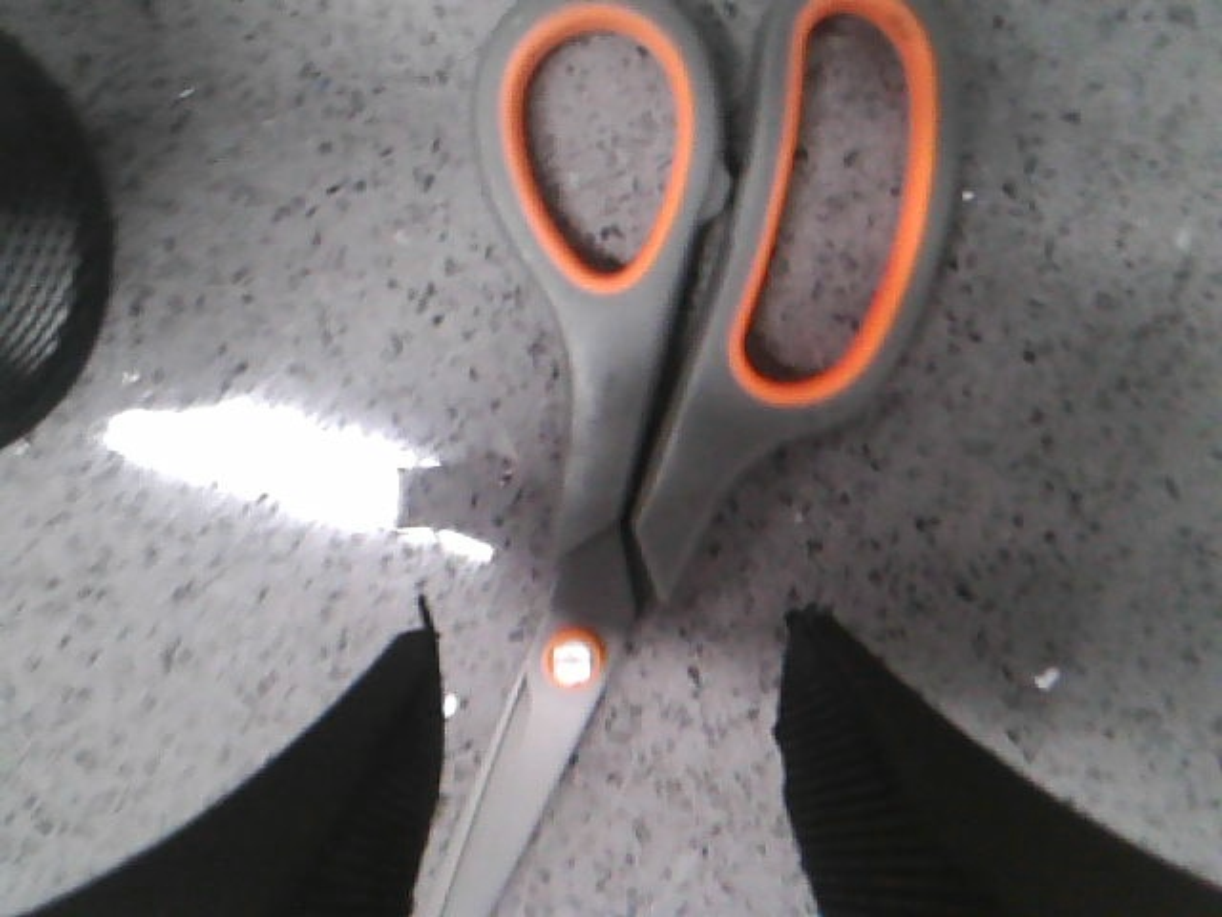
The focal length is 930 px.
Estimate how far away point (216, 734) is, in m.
0.175
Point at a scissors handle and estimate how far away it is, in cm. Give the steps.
Pixel: (732, 415)
Opposite edges: (718, 278), (913, 329)
Apparent size = √((913 - 718)² + (329 - 278)²) = 202 px
Actual size ≈ 3.3 cm
Distance = focal length · actual size / apparent size = 930 · 3.3 / 202 = 15.2 cm
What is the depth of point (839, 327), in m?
0.160
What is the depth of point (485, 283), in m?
0.163
